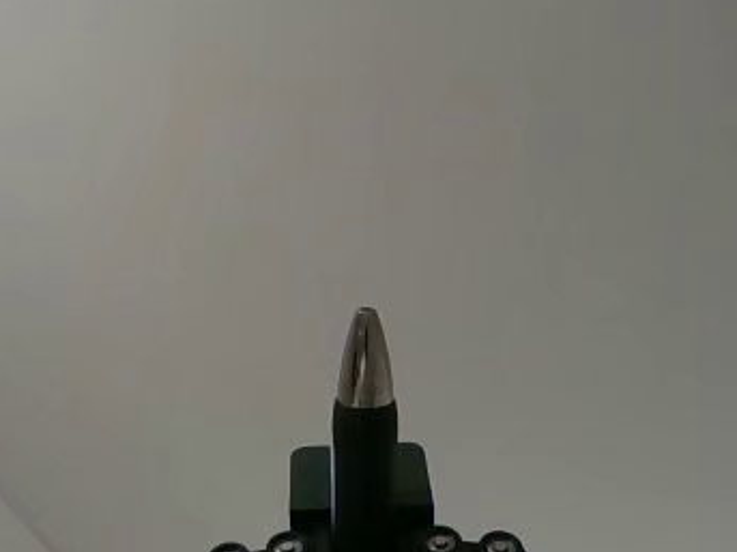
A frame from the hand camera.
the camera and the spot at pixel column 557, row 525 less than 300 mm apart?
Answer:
No
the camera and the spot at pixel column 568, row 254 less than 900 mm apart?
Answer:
Yes
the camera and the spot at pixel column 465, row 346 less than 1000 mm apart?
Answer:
Yes
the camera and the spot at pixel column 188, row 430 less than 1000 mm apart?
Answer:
Yes
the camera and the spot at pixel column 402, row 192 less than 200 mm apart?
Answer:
No
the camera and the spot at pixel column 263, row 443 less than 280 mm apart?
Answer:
No
